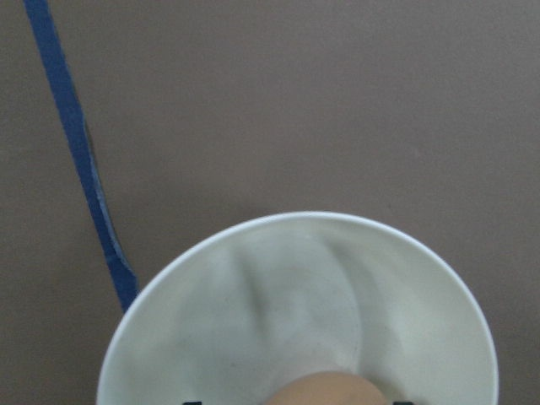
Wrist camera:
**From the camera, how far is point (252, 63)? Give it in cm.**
Around 17.8 centimeters.

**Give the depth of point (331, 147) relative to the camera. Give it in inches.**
Around 7.0 inches.

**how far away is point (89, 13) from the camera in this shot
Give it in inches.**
Around 6.8 inches.

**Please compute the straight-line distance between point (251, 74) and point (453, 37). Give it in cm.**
Around 9.8 centimeters.

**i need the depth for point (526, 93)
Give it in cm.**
Around 18.7 centimeters.

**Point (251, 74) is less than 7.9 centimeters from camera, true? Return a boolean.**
False

